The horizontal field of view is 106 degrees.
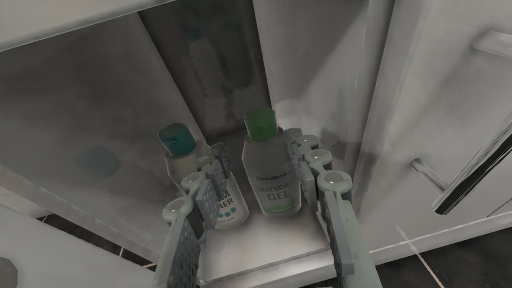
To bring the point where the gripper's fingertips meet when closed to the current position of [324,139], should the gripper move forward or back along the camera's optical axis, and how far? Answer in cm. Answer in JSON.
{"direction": "forward", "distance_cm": 4.1}

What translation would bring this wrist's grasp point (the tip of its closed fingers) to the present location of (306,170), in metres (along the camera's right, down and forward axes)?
(0.025, 0.003, -0.048)

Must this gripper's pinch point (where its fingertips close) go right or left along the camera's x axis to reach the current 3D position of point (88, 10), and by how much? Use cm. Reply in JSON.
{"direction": "left", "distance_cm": 4.9}

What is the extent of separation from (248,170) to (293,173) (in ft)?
0.202

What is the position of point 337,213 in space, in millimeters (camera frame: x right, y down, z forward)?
(30, 26, 72)

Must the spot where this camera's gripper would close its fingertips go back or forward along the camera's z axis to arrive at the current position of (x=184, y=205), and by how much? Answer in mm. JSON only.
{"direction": "back", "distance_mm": 54}

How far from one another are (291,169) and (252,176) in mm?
53

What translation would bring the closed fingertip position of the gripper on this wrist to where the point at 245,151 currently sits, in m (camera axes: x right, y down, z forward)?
(-0.014, -0.001, 0.089)

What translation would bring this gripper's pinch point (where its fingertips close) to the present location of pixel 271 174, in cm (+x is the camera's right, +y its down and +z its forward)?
(1.9, 2.8, 10.0)

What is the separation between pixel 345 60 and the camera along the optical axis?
0.117 metres

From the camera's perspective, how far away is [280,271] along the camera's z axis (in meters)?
0.300

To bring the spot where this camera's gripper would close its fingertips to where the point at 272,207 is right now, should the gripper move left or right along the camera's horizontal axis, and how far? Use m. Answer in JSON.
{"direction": "right", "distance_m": 0.025}

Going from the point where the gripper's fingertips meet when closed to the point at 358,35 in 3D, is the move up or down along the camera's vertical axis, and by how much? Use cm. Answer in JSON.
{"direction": "up", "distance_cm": 6.6}

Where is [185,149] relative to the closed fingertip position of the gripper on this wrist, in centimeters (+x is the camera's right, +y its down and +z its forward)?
(-8.1, -0.4, 7.2)

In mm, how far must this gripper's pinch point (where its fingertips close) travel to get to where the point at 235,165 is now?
313

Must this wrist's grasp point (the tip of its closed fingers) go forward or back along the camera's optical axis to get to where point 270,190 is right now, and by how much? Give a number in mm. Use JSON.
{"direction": "forward", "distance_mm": 124}

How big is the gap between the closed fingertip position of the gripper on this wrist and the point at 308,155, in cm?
4.7

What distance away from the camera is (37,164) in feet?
0.397

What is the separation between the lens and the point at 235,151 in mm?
489

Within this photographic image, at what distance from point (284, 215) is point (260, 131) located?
186 millimetres
